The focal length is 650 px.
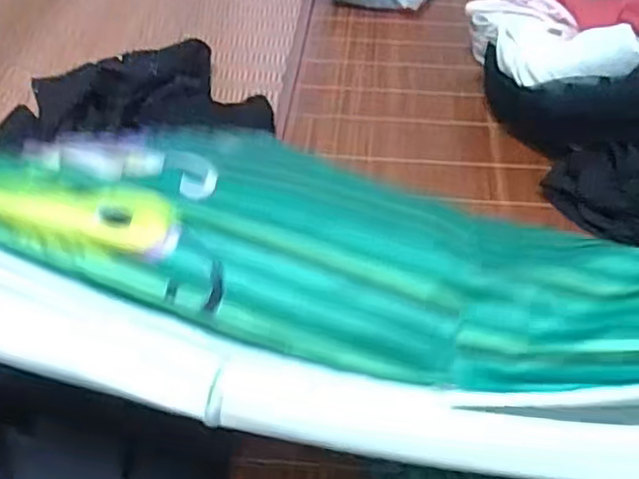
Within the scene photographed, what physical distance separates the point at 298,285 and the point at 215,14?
81.4cm

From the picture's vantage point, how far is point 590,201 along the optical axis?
0.648 m

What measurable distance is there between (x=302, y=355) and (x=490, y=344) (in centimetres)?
9.4

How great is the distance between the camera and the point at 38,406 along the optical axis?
0.453m

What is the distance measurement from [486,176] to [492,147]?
5.7cm

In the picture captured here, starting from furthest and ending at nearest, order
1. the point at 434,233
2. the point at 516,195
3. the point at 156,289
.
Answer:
the point at 516,195
the point at 434,233
the point at 156,289

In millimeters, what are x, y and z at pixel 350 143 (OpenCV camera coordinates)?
(37, -113, 774)

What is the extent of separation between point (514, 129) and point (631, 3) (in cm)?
18.8

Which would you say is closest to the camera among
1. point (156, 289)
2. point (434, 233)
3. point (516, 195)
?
point (156, 289)

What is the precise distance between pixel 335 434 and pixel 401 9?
84.9 cm

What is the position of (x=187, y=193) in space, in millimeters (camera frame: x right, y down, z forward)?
(-66, -23, 332)

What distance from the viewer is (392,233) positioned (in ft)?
1.091

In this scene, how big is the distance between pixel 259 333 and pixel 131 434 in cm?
19.2

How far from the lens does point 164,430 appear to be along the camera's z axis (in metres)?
0.452

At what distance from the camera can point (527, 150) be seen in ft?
2.481

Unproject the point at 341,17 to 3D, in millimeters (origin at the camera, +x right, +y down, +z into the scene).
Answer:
(34, -341, 1010)

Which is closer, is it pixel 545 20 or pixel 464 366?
pixel 464 366

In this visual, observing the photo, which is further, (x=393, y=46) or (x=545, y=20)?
(x=393, y=46)

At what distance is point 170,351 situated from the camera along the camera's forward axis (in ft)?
1.003

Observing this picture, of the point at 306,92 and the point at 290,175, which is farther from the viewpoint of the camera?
the point at 306,92

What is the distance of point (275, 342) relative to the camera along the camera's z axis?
0.310m

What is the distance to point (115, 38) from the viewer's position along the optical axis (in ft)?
3.107

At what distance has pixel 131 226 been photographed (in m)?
0.313
